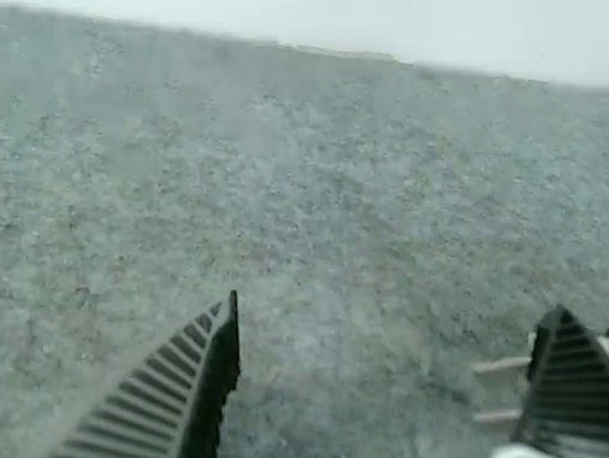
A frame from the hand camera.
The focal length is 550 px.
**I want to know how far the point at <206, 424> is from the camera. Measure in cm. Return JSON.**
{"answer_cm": 10.0}

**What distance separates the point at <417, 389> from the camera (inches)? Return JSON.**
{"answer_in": 9.0}

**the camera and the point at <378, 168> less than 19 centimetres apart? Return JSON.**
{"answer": false}

